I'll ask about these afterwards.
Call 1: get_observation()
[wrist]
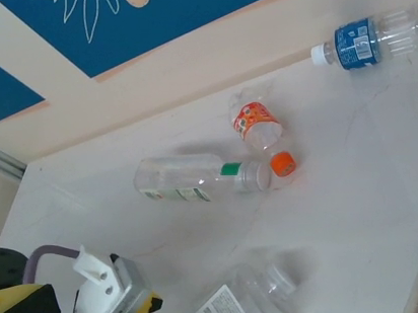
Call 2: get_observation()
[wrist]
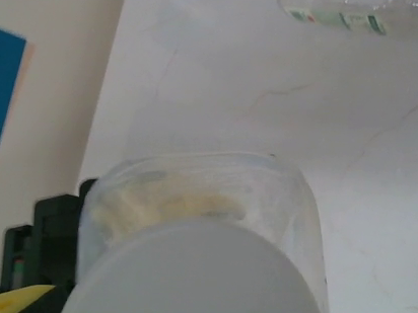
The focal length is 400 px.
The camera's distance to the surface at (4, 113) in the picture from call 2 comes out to 29 in.
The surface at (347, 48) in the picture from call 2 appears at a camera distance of 17 in.
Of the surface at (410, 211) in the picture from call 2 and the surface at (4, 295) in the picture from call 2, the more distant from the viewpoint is the surface at (410, 211) in the picture from call 2.
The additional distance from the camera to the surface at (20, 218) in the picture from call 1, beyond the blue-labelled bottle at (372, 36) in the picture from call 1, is 15 in.
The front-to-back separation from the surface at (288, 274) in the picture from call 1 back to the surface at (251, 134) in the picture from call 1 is 3 in.
